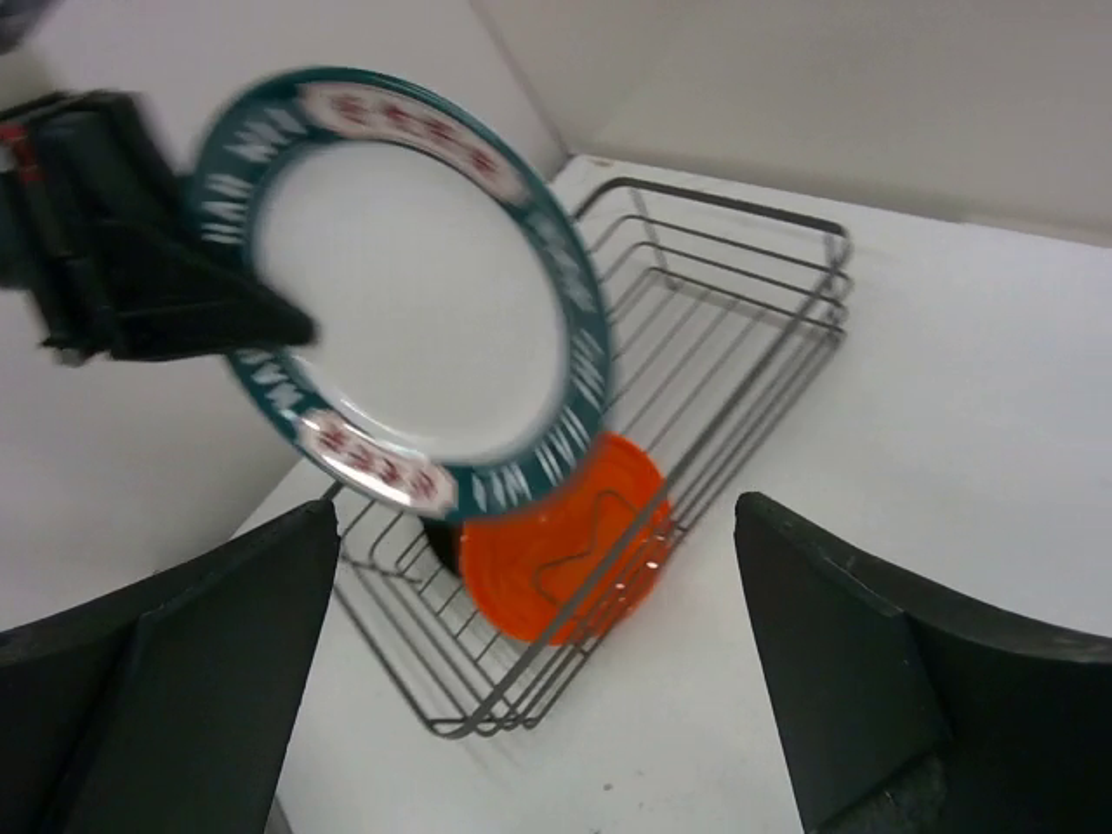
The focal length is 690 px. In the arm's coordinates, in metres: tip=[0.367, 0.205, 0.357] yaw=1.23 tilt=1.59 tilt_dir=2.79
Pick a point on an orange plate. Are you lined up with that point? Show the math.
Orange plate: at (527, 560)
Going straight down, the gripper lands at: (824, 810)
Gap right in the image ≈ -0.134 m
Gap up in the image ≈ 0.142 m
Image right, in the arm's axes = (cos(yaw), sin(yaw)) = (cos(1.23), sin(1.23)) = (0.334, 0.942)
Image up, in the arm's axes = (-sin(yaw), cos(yaw)) = (-0.942, 0.334)
Move = gap right × image right + gap up × image up = -0.134 × (0.334, 0.942) + 0.142 × (-0.942, 0.334) = (-0.179, -0.079) m
Goal = tip + move = (0.367, 0.205) + (-0.179, -0.079) = (0.188, 0.126) m
Length of the move = √((-0.179)² + (-0.079)²) = 0.196 m
Lined up (within 0.02 m)? 0.196 ≥ 0.02, so no
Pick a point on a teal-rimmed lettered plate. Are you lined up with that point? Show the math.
Teal-rimmed lettered plate: at (449, 395)
Going straight down, the gripper lands at: (824, 810)
Gap right in the image ≈ -0.087 m
Gap up in the image ≈ 0.134 m
Image right, in the arm's axes = (cos(yaw), sin(yaw)) = (cos(1.23), sin(1.23)) = (0.334, 0.942)
Image up, in the arm's axes = (-sin(yaw), cos(yaw)) = (-0.942, 0.334)
Move = gap right × image right + gap up × image up = -0.087 × (0.334, 0.942) + 0.134 × (-0.942, 0.334) = (-0.155, -0.037) m
Goal = tip + move = (0.367, 0.205) + (-0.155, -0.037) = (0.212, 0.168) m
Length of the move = √((-0.155)² + (-0.037)²) = 0.159 m
Lined up (within 0.02 m)? 0.159 ≥ 0.02, so no
